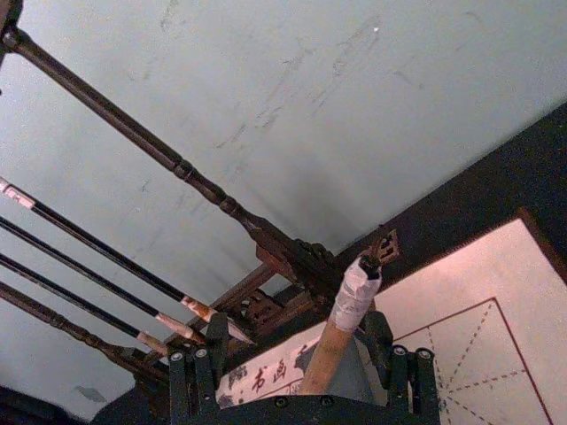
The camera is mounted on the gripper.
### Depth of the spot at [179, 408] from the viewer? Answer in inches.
about 4.7 in

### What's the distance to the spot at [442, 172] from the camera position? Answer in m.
about 0.342 m

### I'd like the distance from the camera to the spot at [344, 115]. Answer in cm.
about 32.2 cm

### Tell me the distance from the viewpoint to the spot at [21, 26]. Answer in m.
about 0.308 m

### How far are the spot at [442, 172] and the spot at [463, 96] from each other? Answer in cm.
about 7.4 cm

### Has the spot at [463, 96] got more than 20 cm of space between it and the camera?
yes

